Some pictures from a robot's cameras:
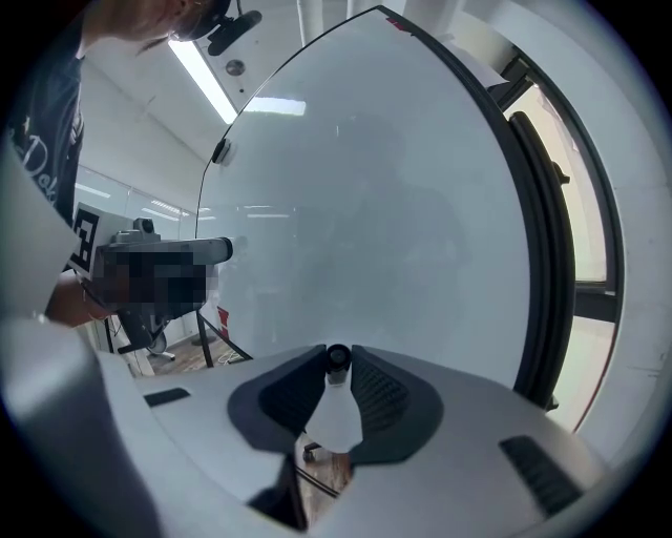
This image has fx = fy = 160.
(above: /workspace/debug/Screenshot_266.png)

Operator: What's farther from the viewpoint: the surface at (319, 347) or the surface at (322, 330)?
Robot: the surface at (322, 330)
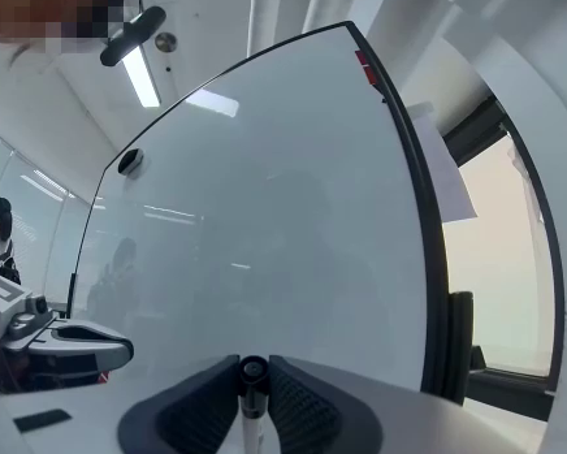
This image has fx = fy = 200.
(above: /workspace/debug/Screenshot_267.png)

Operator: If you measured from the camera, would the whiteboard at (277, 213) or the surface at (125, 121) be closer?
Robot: the whiteboard at (277, 213)
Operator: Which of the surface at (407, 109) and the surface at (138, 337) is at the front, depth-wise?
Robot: the surface at (407, 109)
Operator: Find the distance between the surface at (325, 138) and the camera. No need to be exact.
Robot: ~10 in
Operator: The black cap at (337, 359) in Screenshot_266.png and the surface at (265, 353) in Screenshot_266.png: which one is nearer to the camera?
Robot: the black cap at (337, 359) in Screenshot_266.png
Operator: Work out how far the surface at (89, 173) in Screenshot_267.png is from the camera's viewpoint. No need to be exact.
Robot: ~93 in
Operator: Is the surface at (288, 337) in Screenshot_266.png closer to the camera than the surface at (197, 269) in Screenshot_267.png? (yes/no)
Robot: yes
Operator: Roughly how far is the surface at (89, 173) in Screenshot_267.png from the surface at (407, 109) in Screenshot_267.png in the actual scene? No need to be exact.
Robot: ~161 in
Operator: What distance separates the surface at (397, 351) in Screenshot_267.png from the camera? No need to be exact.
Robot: ~6 in
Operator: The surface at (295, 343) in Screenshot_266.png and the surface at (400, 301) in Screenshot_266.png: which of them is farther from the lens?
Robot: the surface at (295, 343) in Screenshot_266.png
